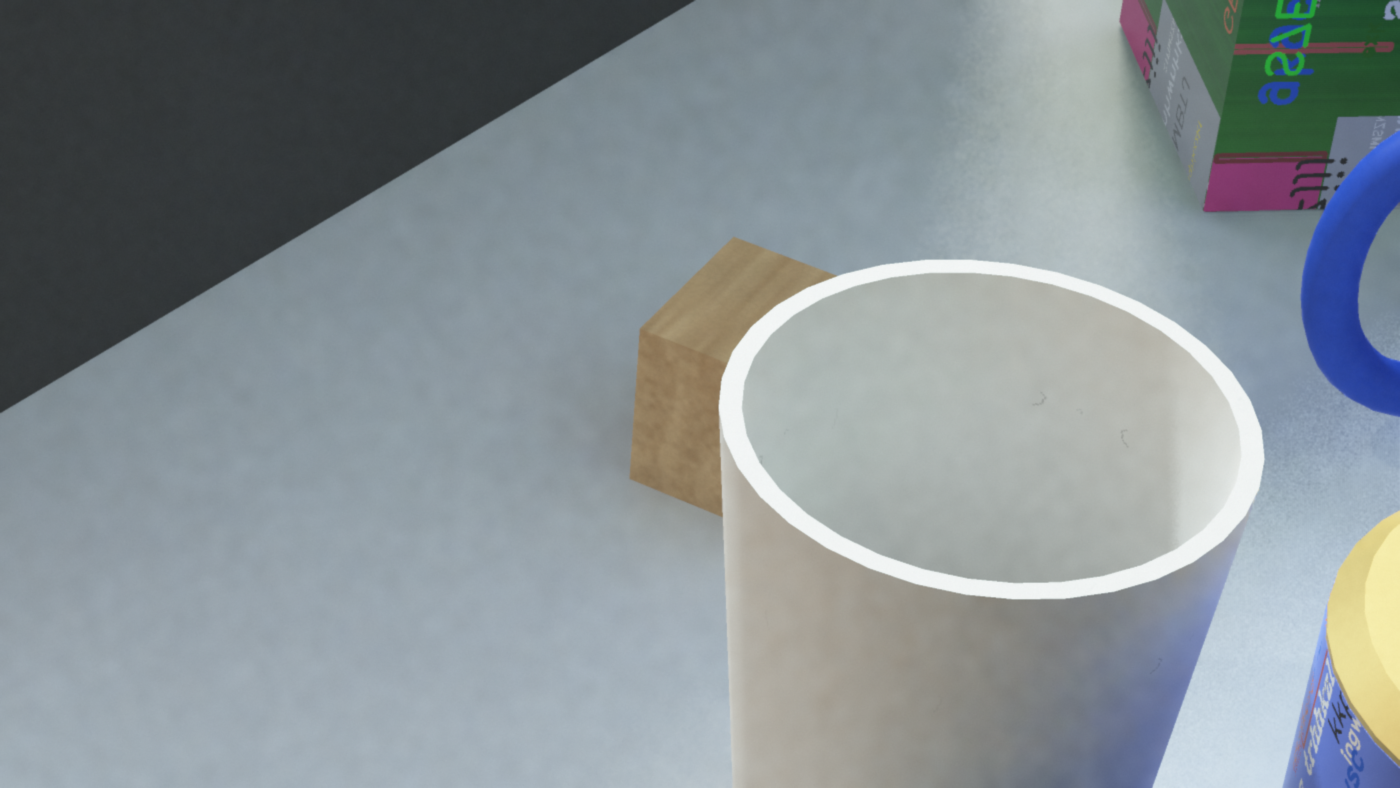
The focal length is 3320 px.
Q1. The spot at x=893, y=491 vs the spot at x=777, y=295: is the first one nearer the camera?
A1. yep

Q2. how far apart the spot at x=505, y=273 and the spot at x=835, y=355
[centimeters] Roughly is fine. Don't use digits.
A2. nineteen centimetres

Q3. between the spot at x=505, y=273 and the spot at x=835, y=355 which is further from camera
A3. the spot at x=505, y=273

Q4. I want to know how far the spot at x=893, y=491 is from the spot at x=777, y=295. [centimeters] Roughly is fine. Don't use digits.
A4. eleven centimetres

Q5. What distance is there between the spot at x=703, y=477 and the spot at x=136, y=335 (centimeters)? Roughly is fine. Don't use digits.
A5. twelve centimetres

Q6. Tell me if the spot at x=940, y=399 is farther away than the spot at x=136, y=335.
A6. nope

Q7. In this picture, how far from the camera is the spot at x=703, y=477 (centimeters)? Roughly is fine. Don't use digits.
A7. fifty-nine centimetres

